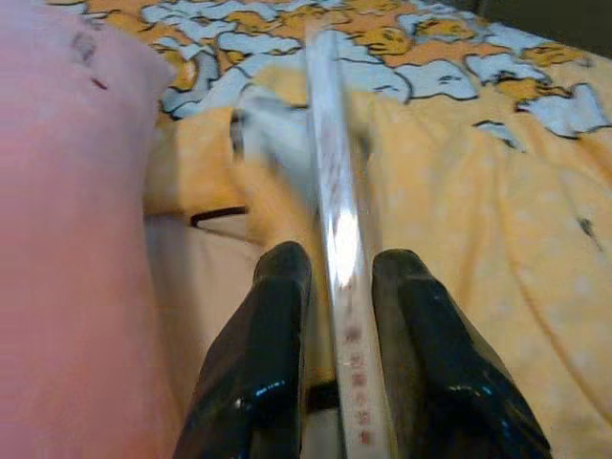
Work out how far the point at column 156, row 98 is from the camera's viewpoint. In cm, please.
Estimated at 27.1 cm.
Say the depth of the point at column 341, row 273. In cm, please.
10.3 cm from the camera.
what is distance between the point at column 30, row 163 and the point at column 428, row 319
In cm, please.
Around 16.1 cm.
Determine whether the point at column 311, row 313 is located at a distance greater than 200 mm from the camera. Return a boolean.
False
